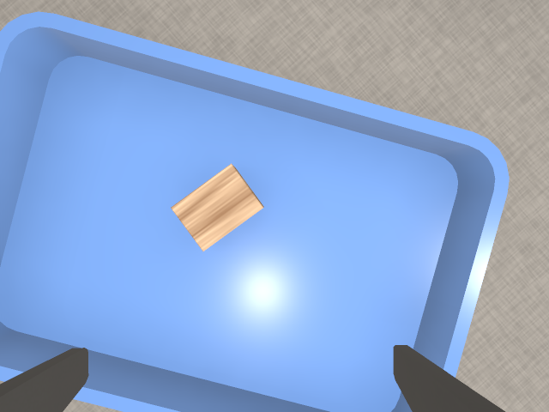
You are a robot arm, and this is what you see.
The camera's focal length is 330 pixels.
1. In the gripper's frame, where vertically is the block located at (217,207) compared with the gripper's line of pointing? Tell me briefly.
That's 5.1 centimetres up, gripper frame.
2. The tray located at (268,292) within 7 centimetres of the fingers' ends?
nope
3. The surface at (398,247) is the target. How far do I shift sideways and vertically to align? Tell me briefly.
Adjust 8.7 centimetres to the right and 2.6 centimetres up.
4. In the photo, does the block located at (217,207) appear to the left of the hand?
yep
